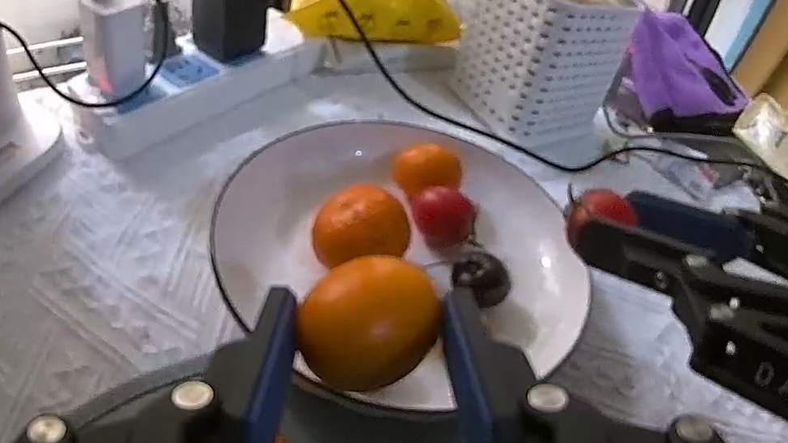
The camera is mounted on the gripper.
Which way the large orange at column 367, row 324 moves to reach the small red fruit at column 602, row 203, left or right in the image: right.
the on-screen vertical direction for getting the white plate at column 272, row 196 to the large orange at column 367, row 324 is down
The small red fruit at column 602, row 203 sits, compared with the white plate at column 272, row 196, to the right in the photo.
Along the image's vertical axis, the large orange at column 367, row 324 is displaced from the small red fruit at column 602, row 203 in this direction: down.
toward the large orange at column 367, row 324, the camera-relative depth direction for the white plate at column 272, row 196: closer
